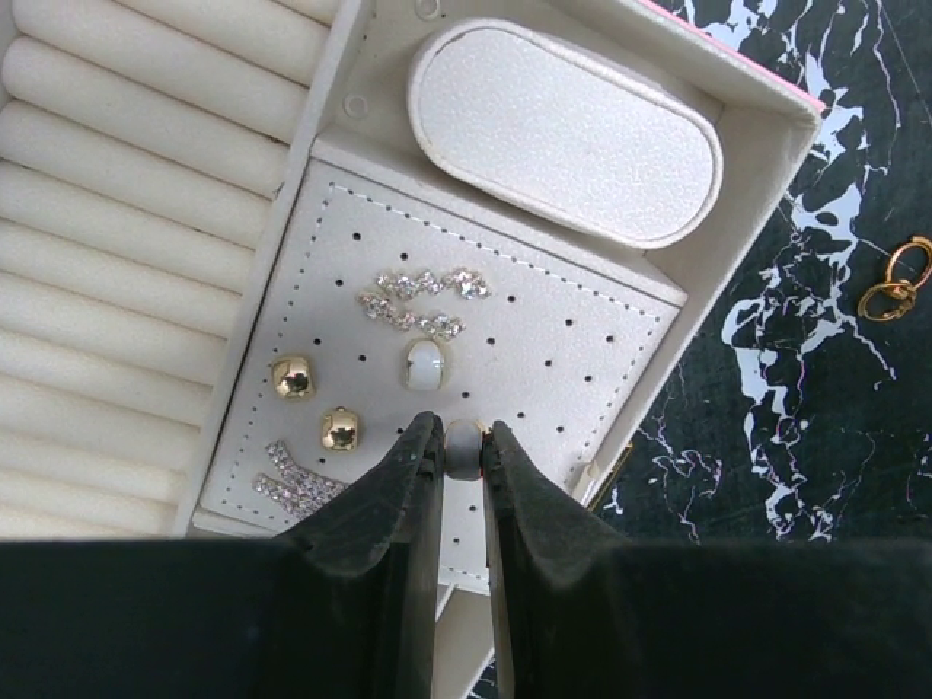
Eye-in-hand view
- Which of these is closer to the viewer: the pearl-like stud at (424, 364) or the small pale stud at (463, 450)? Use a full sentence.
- Measured from the camera, the closer of the pearl-like stud at (424, 364) and the small pale stud at (463, 450) is the small pale stud.
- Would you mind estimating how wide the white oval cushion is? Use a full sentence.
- From the image, the width of the white oval cushion is estimated at 33 mm.
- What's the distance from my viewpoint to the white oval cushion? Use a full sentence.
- Looking through the camera, the white oval cushion is about 131 mm away.
